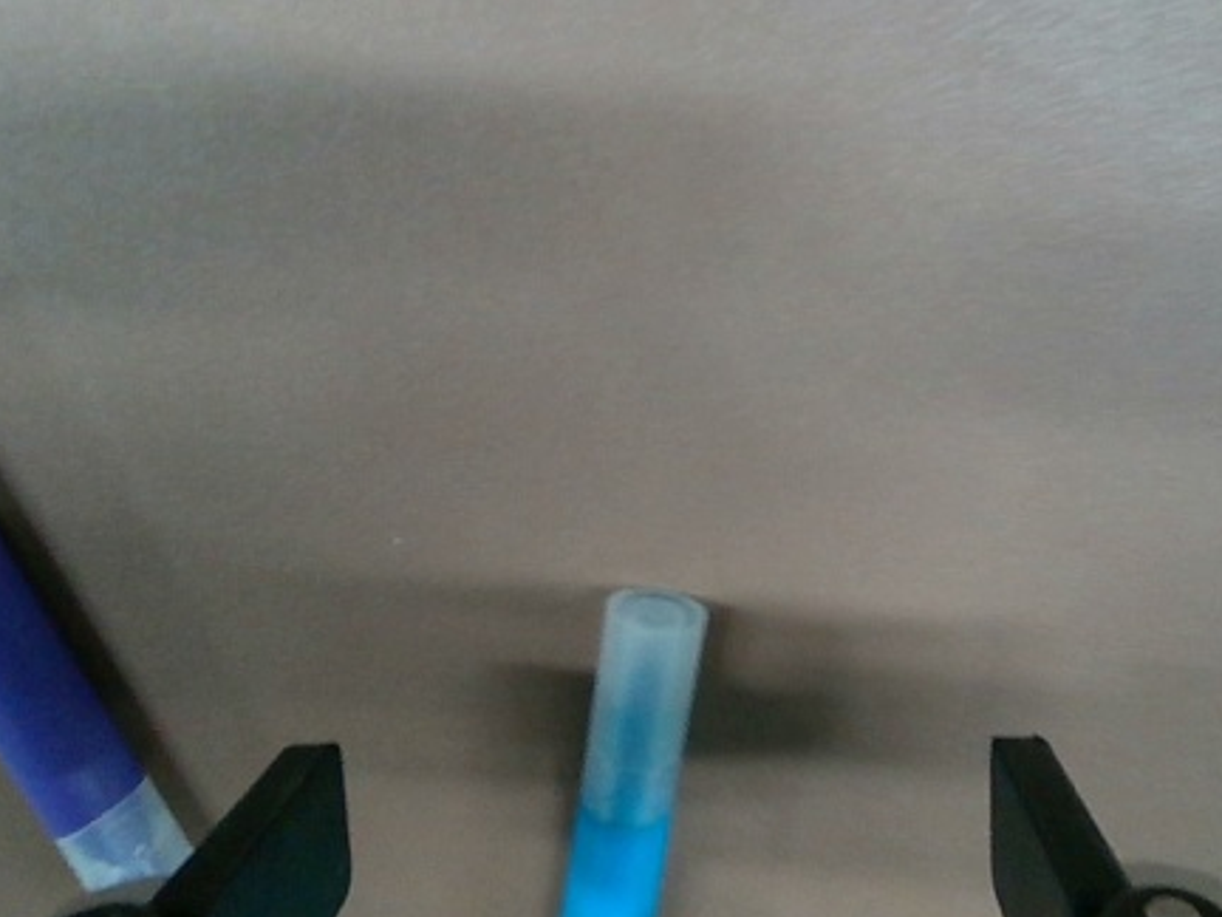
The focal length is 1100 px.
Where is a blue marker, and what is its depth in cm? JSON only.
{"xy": [626, 813], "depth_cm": 17.5}
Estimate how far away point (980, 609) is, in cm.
17.6
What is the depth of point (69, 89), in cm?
15.8
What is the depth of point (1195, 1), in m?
0.155
